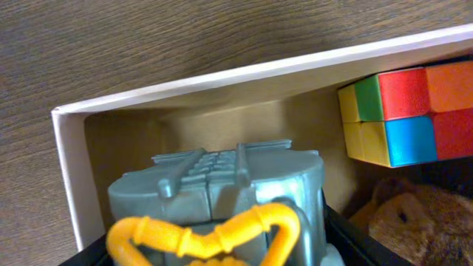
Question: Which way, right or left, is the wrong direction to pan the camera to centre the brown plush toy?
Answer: left

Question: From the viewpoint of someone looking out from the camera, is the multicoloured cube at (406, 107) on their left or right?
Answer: right

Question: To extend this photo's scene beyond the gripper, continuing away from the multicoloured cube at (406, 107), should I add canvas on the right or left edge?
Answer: left

